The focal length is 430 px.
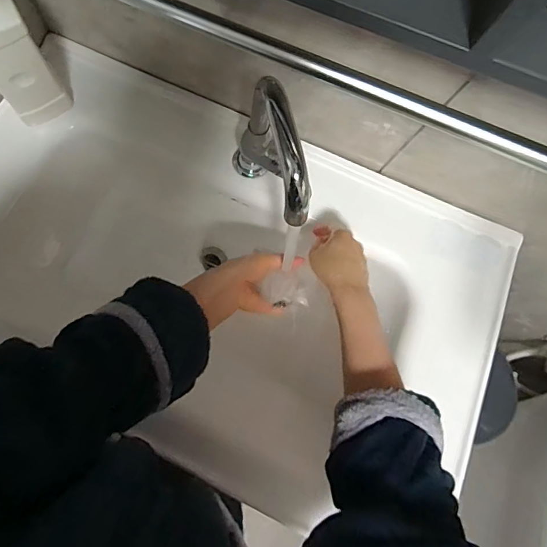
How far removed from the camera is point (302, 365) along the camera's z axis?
731 millimetres

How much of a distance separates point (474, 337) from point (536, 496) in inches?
25.50

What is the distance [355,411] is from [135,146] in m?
0.512

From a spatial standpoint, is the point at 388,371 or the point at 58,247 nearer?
the point at 388,371

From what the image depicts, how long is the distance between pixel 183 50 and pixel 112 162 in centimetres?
23.3

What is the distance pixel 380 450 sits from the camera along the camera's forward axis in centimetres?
39.4

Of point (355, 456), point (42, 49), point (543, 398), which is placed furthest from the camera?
point (543, 398)

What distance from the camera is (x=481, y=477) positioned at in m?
1.224

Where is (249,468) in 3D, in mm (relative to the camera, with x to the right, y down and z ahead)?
(-45, 270, 719)

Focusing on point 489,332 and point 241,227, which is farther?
point 241,227

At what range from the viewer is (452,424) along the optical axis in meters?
0.634

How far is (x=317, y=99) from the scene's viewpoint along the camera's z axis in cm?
54.9

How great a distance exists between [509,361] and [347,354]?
0.876 metres

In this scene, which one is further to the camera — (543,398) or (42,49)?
(543,398)

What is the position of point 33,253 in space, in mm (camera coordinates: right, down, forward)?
(-375, -34, 642)

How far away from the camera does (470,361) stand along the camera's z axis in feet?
2.110

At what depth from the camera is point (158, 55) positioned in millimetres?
565

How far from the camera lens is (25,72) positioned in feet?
1.585

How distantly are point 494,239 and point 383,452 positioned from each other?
40.8cm

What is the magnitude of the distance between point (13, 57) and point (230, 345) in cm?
52.3

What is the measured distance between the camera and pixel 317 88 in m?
0.534

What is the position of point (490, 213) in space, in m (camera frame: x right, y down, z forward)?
(0.298, -0.095, 0.643)

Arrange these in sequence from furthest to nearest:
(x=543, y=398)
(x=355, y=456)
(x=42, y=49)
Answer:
(x=543, y=398)
(x=42, y=49)
(x=355, y=456)
